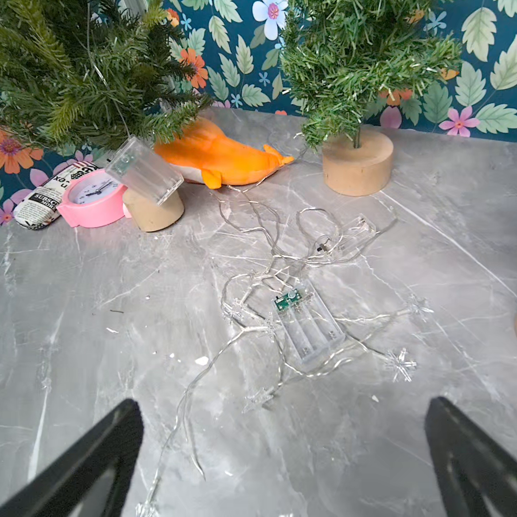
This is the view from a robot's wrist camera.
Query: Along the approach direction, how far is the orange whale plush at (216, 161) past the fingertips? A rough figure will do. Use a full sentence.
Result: Measured along the approach axis, the fingertips are short of the orange whale plush at (216, 161) by 41 centimeters.
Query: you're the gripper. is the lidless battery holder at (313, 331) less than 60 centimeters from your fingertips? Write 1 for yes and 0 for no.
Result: 1
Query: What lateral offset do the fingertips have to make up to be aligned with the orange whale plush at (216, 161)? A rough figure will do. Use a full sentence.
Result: Laterally, the orange whale plush at (216, 161) lies away from the gripper tips by 10 centimeters to the left.
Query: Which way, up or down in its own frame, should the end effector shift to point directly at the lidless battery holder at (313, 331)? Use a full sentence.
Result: For pointing at the lidless battery holder at (313, 331), the required vertical shift in the gripper's own frame is down.
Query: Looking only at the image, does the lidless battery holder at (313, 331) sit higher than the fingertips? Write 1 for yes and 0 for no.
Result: 1.
